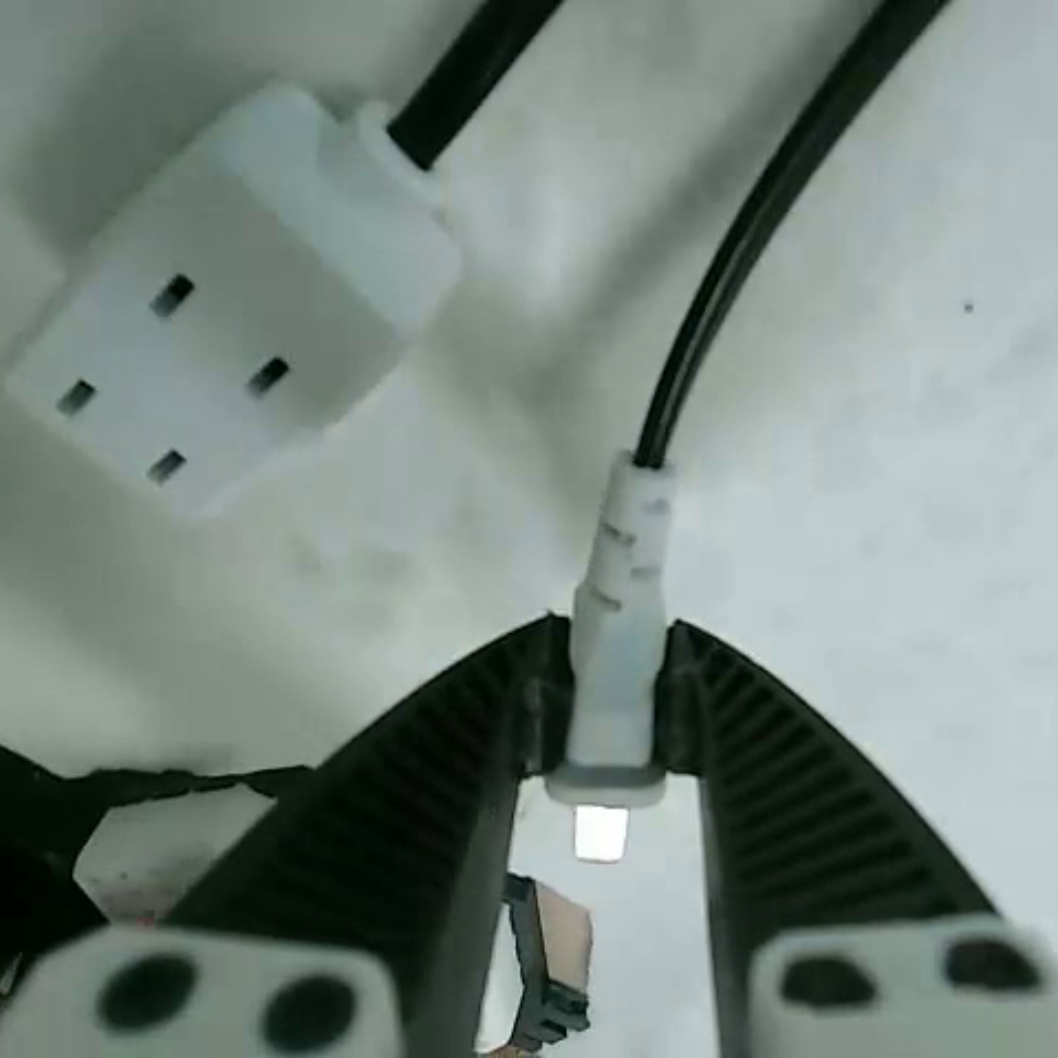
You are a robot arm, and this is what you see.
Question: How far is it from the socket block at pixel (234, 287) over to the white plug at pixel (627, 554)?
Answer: Around 0.050 metres.

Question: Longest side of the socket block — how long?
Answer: Around 0.051 metres.

